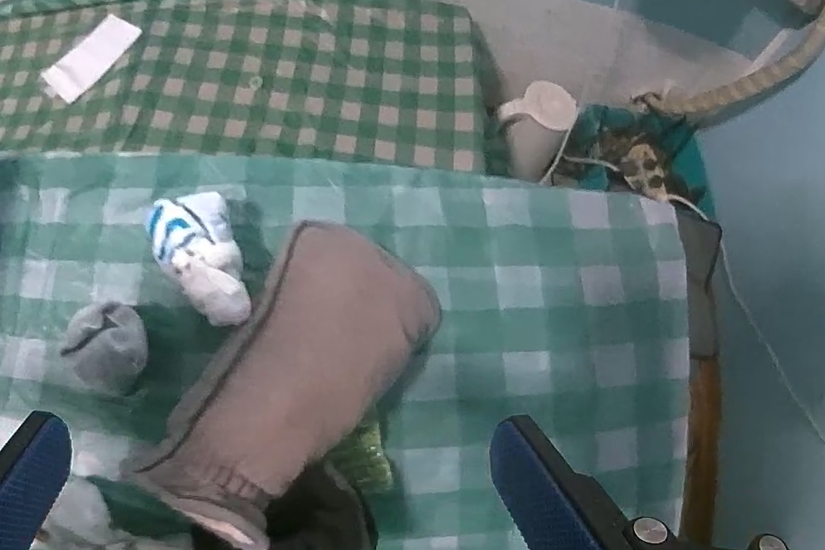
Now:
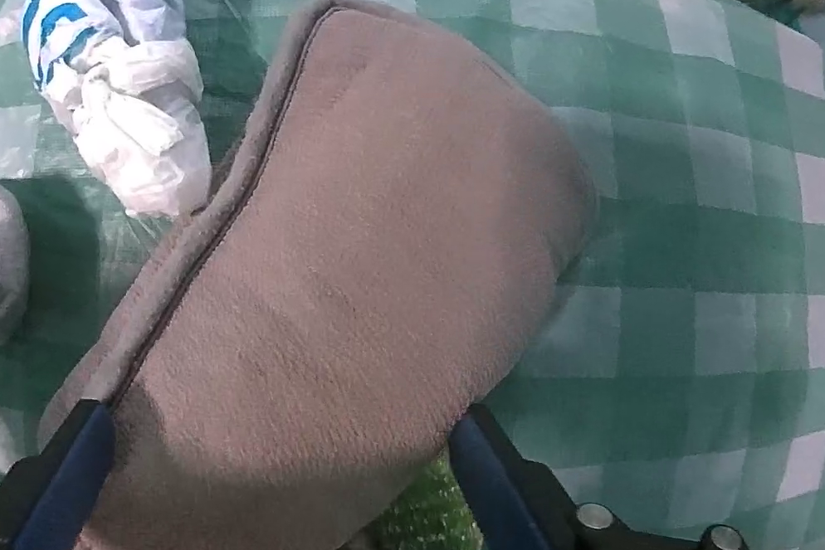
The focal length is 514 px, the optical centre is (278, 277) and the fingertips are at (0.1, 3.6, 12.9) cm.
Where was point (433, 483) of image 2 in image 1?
[364, 451]
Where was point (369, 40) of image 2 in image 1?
[322, 243]
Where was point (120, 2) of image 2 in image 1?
[203, 219]
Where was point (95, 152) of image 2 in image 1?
[200, 292]
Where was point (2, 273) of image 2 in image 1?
[140, 350]
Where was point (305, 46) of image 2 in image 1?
[293, 247]
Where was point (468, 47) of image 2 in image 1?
[370, 244]
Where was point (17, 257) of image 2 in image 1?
[145, 344]
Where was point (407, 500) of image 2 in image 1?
[350, 460]
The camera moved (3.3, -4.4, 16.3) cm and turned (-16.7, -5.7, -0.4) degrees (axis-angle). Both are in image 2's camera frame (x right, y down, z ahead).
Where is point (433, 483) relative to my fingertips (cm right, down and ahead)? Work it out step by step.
Match in image 1: (364, 451)
Lens distortion: large, but it has little effect on this depth
Corrected for the turn = (364, 451) rotated by (16.7, 5.7, 0.4) degrees = (411, 298)
Parallax in y = 298 - 483 = -185 px
Pixels from centre = 298 - 277 = 21 px
Depth = (focal length · move down - pixels from centre · move ahead) / parallax = (514 · (-4.4) - 21 · 16.3) / (-185) = (-2261.6 - 342.3) / (-185) = -2603.9 / (-185) = 14.1 cm
Right of the camera ≈ 4.7 cm
Down from the camera ≈ 6.2 cm
From the fingertips = (right, down, depth) - fingertips = (4.7, 6.2, 14.1) - (0.1, 3.6, 12.9) = (4.6, 2.6, 1.2) cm
Between the fingers? no
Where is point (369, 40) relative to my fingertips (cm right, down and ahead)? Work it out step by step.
Match in image 1: (322, 243)
Lens distortion: too large to triangulate
Depth by eye ≈ 13.7 cm
Right of the camera ≈ 2.7 cm
Down from the camera ≈ -6.9 cm
From the fingertips = (right, down, depth) - fingertips = (2.7, -6.9, 13.7) - (0.1, 3.6, 12.9) = (2.6, -10.5, 0.8) cm
Between the fingers? no
